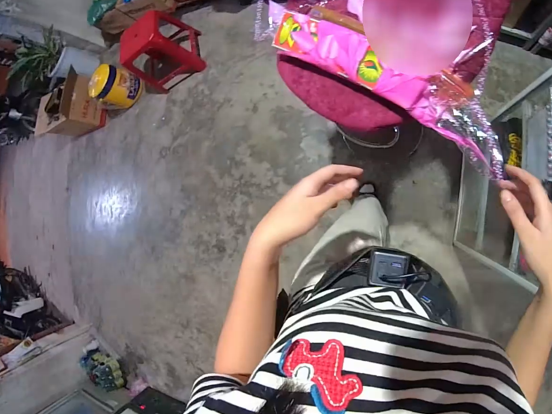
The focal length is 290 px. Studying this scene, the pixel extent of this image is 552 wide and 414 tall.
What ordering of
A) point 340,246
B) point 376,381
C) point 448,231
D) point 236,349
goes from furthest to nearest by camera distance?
point 448,231 → point 340,246 → point 236,349 → point 376,381

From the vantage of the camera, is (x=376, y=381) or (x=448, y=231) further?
(x=448, y=231)

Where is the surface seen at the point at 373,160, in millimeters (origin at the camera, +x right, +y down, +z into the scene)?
(433, -219, 1262)

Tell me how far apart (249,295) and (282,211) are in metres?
0.106

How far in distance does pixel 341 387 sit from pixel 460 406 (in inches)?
3.49

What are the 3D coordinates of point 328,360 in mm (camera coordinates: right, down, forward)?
(34, 108, 183)

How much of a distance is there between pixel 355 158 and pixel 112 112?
1893mm

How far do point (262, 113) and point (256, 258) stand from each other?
1.288m

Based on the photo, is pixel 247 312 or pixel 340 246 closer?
pixel 247 312

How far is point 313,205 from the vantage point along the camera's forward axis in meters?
0.331

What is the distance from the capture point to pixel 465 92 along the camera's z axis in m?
0.413

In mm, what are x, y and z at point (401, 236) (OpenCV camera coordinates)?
(560, 126, 1222)

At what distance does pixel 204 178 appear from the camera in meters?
1.649

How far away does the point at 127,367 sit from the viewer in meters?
2.140

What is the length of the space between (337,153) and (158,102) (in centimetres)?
125.5

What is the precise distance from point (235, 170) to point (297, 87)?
1.033 metres

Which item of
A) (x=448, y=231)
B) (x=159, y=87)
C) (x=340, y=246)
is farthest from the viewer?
(x=159, y=87)

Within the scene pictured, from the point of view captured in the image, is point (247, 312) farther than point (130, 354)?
No

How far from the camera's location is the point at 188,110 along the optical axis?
1672 millimetres

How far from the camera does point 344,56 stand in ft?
1.563

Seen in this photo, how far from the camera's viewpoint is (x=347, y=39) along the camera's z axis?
1.520 ft

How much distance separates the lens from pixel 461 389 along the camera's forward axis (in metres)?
0.146

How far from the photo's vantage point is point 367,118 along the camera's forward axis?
52.8 centimetres
